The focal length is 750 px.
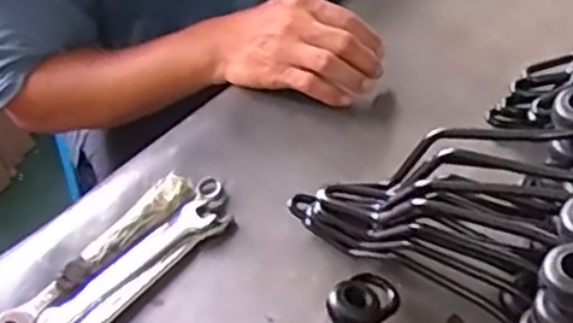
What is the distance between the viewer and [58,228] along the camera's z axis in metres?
0.57

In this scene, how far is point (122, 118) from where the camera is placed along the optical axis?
739mm

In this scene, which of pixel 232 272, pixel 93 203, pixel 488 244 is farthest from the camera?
pixel 93 203

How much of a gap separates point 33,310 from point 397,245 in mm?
244

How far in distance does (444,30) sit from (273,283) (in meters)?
0.30

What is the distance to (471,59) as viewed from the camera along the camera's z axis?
662mm

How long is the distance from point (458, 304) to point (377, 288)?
0.06 meters

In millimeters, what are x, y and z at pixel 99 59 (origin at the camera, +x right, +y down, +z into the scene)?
(-171, -93, 674)

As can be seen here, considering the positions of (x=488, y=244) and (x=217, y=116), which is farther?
(x=217, y=116)

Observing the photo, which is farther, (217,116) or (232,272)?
(217,116)

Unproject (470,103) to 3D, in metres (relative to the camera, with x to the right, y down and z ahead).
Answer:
(0.151, -0.048, 0.631)

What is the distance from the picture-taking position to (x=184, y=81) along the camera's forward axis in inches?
27.10

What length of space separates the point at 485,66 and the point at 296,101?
0.544 feet

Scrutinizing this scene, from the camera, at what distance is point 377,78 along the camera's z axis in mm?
633

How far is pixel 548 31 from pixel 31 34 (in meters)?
0.48

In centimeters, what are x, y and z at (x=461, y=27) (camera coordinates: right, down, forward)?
(15.9, -12.2, 68.9)

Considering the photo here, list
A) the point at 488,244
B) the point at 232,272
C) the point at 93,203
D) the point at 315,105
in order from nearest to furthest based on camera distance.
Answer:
1. the point at 488,244
2. the point at 232,272
3. the point at 93,203
4. the point at 315,105

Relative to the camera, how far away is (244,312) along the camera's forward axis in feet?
1.65

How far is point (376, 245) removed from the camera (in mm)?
482

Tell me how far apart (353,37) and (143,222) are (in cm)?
22.1

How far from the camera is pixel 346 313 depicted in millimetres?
468

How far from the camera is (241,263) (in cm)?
52.8

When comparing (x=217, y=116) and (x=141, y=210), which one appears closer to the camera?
(x=141, y=210)
